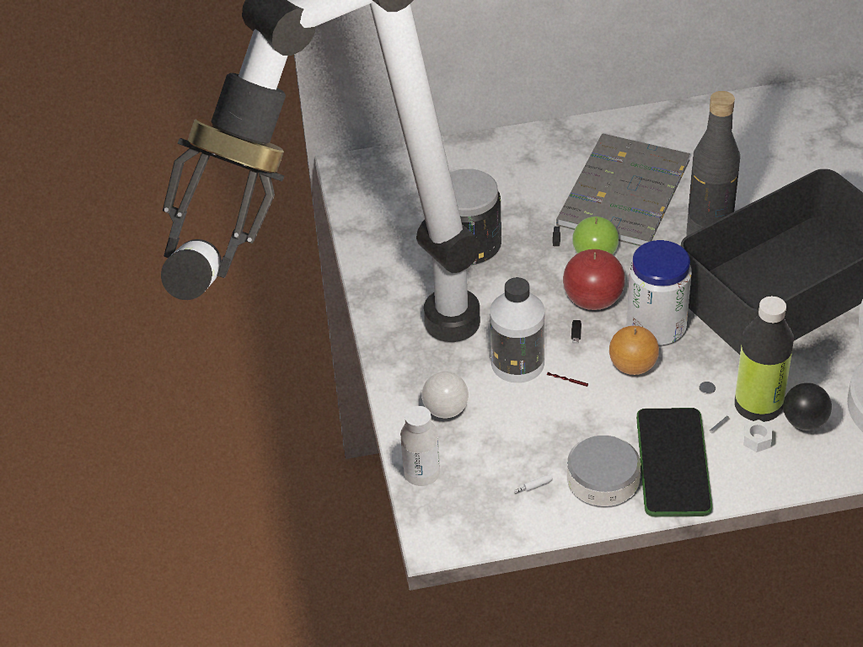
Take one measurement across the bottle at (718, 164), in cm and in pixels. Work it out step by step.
Real size ≈ 5.7 cm
Edges: (693, 162), (738, 166)
Size in the image = √((738 - 693)² + (166 - 162)²) = 45 px
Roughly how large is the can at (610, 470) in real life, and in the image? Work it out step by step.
Real size ≈ 8.3 cm
Edges: (567, 470), (640, 470)
Size in the image = 640 - 567 = 73 px
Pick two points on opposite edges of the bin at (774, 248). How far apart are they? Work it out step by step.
Real size ≈ 18.5 cm
Edges: (751, 203), (815, 328)
Size in the image = √((815 - 751)² + (328 - 203)²) = 140 px
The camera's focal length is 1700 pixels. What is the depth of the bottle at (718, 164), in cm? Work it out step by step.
Distance from the camera = focal length × real size / size in the image = 1700 × 5.7 / 45 = 215.3 cm
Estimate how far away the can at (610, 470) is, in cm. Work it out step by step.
Distance from the camera = focal length × real size / size in the image = 1700 × 8.3 / 73 = 193.3 cm
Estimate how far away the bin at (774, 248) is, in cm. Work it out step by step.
Distance from the camera = focal length × real size / size in the image = 1700 × 18.5 / 140 = 224.6 cm
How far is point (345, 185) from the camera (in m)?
2.37
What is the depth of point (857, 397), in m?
2.02
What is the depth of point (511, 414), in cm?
206.6
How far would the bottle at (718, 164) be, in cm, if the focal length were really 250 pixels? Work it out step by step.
Distance from the camera = focal length × real size / size in the image = 250 × 5.7 / 45 = 31.7 cm
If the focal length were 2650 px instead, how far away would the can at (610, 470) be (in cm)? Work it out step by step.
Distance from the camera = focal length × real size / size in the image = 2650 × 8.3 / 73 = 301.3 cm
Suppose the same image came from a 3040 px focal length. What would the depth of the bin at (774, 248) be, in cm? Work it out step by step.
Distance from the camera = focal length × real size / size in the image = 3040 × 18.5 / 140 = 401.7 cm
